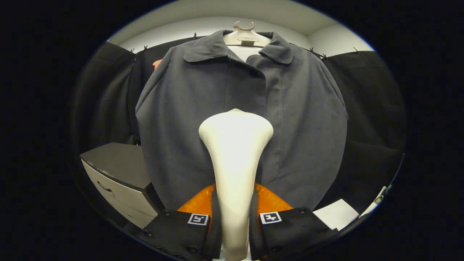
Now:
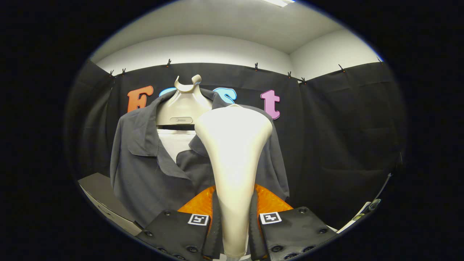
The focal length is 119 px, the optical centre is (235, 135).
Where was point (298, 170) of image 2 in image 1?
hidden
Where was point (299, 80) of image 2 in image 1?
[321, 56]
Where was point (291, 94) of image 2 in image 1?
hidden
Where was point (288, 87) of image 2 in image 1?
hidden
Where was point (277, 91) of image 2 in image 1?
hidden
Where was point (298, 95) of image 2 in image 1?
hidden
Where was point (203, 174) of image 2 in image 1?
[275, 78]
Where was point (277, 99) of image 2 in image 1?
hidden
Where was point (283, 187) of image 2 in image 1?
[342, 104]
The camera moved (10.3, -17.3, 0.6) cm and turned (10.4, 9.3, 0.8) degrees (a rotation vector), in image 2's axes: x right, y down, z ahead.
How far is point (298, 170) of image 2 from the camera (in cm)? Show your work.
In image 1: hidden, so can't triangulate
Depth by eye ≈ 100.4 cm
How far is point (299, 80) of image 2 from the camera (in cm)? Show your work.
In image 1: (321, 56)
Lens distortion: too large to triangulate
Depth by eye ≈ 107.6 cm
